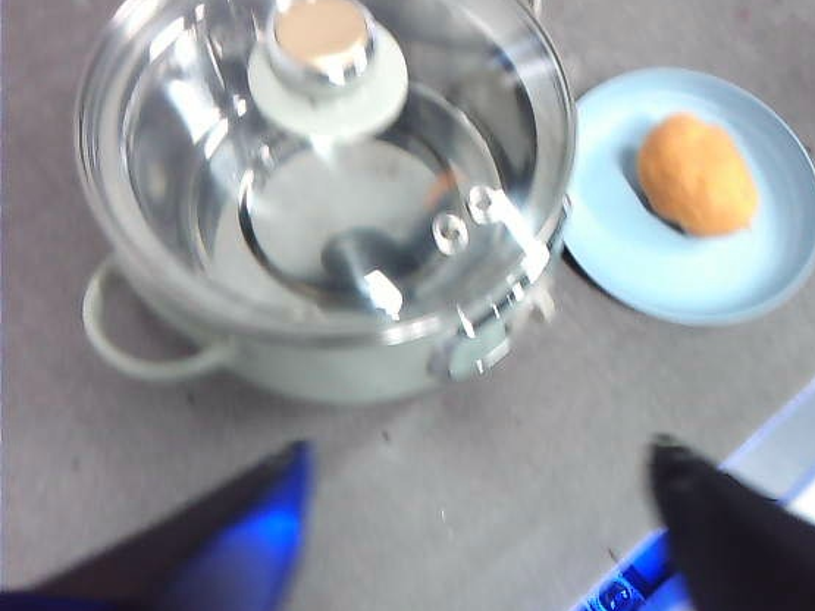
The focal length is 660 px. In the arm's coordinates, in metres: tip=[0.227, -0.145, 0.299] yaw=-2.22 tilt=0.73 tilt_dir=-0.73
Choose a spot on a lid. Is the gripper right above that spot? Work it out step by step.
Lid: at (320, 191)
Going straight down, the gripper lands at: (448, 543)
Error right in the image ≈ -0.087 m
Error up in the image ≈ 0.221 m
Image right, in the arm's axes = (cos(yaw), sin(yaw)) = (cos(-2.22), sin(-2.22)) = (-0.605, -0.797)
Image up, in the arm's axes = (-sin(yaw), cos(yaw)) = (0.797, -0.605)
Move = error right × image right + error up × image up = -0.087 × (-0.605, -0.797) + 0.221 × (0.797, -0.605) = (0.229, -0.064) m
New position = tip + move = (0.227, -0.145) + (0.229, -0.064) = (0.456, -0.209) m
Distance to move = √(0.229² + (-0.064)²) = 0.238 m
Lined up (within 0.02 m)? 0.238 ≥ 0.02, so no
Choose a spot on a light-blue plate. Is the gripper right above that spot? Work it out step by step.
Light-blue plate: at (677, 278)
Going straight down, the gripper lands at: (448, 543)
Error right in the image ≈ 0.158 m
Error up in the image ≈ 0.175 m
Image right, in the arm's axes = (cos(yaw), sin(yaw)) = (cos(-2.22), sin(-2.22)) = (-0.605, -0.797)
Image up, in the arm's axes = (-sin(yaw), cos(yaw)) = (0.797, -0.605)
Move = error right × image right + error up × image up = 0.158 × (-0.605, -0.797) + 0.175 × (0.797, -0.605) = (0.044, -0.232) m
New position = tip + move = (0.227, -0.145) + (0.044, -0.232) = (0.271, -0.377) m
Distance to move = √(0.044² + (-0.232)²) = 0.236 m
Lined up (within 0.02 m)? 0.236 ≥ 0.02, so no
